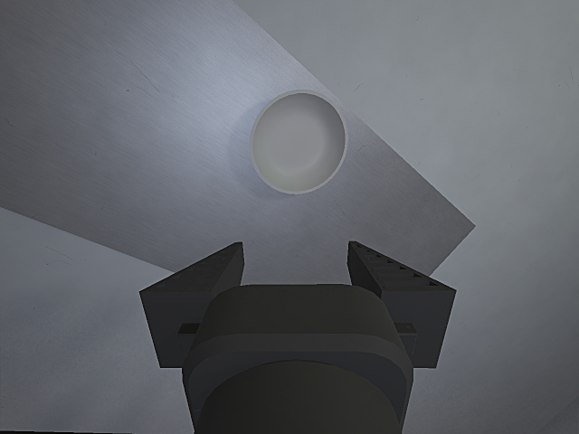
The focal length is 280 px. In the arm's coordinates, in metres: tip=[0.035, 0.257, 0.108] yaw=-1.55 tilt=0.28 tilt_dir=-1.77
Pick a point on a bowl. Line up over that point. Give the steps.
Bowl: at (298, 141)
Going straight down, the gripper lands at: (259, 182)
Offset right in the picture ~ 0.041 m
Offset up in the picture ~ 0.038 m
Picture right, in the arm's axes = (cos(yaw), sin(yaw)) = (cos(-1.55), sin(-1.55)) = (0.021, -1.000)
Picture up, in the arm's axes = (-sin(yaw), cos(yaw)) = (1.000, 0.021)
Move = offset right * picture right + offset up * picture up = 0.041 * (0.021, -1.000) + 0.038 * (1.000, 0.021) = (0.039, -0.040) m
Goal = tip + move = (0.035, 0.257) + (0.039, -0.040) = (0.074, 0.217) m
Length of the move = sqrt(0.039**2 + (-0.040)**2) = 0.056 m
Lined up to begin with (within 0.02 m)? 0.056 >= 0.02, so no
